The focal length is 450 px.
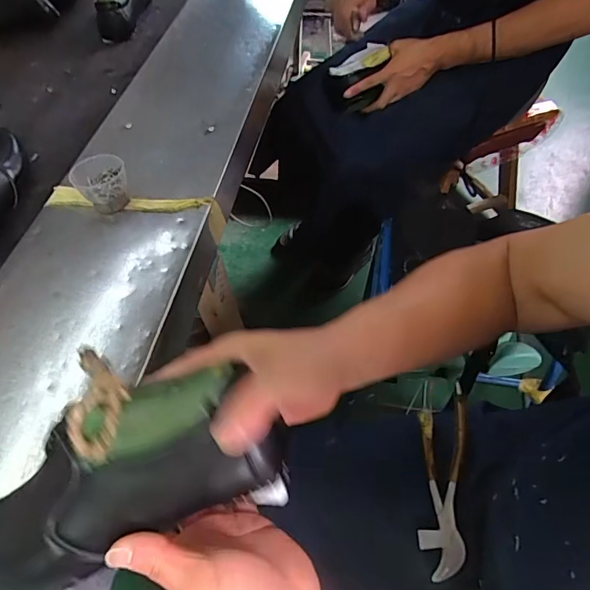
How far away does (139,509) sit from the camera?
0.912ft

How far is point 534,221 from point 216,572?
2.424 feet

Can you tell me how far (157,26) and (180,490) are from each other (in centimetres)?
102.5

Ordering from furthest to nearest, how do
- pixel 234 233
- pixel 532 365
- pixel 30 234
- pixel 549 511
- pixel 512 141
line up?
pixel 234 233 → pixel 512 141 → pixel 532 365 → pixel 30 234 → pixel 549 511

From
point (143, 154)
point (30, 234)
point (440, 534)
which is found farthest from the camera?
point (143, 154)

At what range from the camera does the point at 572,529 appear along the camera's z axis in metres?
0.32

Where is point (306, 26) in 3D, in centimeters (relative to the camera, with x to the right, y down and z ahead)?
(5.8, -130.9, 220.5)

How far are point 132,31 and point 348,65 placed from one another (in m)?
0.45

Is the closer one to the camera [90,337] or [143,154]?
[90,337]

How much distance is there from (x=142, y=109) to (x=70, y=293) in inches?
13.56

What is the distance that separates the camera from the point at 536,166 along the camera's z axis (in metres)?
1.61

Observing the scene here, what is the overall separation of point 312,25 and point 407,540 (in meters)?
2.30

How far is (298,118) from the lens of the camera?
0.96m

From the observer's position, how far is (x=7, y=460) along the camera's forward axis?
40.0 cm

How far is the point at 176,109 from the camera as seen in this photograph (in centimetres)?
68.8

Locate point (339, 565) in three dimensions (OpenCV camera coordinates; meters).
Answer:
(0.047, 0.284, 0.475)

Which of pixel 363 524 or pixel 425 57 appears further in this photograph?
pixel 425 57

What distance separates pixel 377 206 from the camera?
1178 mm

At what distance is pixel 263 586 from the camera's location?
262mm

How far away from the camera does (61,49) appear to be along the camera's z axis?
35.60 inches

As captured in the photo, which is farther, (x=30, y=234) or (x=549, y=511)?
(x=30, y=234)

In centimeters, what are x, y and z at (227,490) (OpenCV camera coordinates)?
(-4.3, 12.3, 28.4)

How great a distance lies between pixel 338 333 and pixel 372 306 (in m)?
0.05
